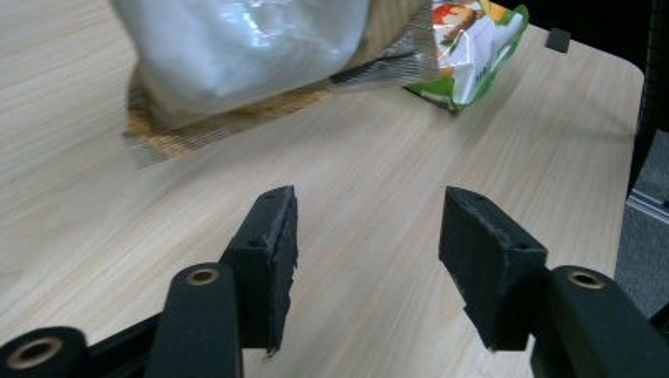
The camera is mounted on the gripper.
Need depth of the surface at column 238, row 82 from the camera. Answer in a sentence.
The scene depth at the surface at column 238, row 82 is 5.4 inches.
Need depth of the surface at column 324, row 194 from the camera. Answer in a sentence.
The scene depth at the surface at column 324, row 194 is 8.2 inches.
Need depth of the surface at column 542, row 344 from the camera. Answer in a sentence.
The scene depth at the surface at column 542, row 344 is 2.8 inches.
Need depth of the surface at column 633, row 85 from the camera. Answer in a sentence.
The scene depth at the surface at column 633, row 85 is 12.7 inches.
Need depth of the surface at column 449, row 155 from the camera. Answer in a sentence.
The scene depth at the surface at column 449, row 155 is 9.4 inches.
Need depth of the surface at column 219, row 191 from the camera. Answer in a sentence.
The scene depth at the surface at column 219, row 191 is 7.9 inches.
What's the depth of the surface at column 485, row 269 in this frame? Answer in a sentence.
The surface at column 485, row 269 is at a depth of 3.2 inches.
